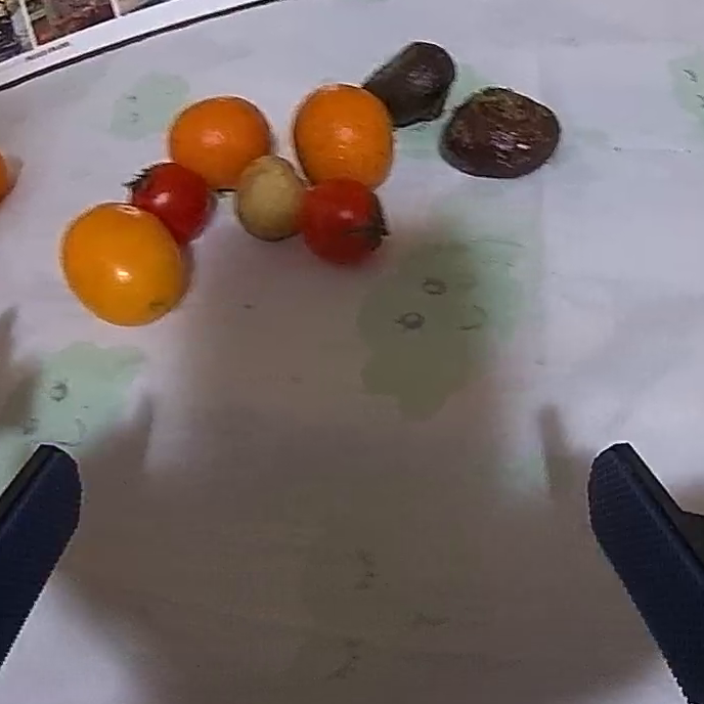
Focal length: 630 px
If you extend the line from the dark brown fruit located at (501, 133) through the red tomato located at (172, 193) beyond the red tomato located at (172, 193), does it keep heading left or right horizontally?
left

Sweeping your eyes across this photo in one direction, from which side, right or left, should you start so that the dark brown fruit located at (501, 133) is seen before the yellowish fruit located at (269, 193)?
right

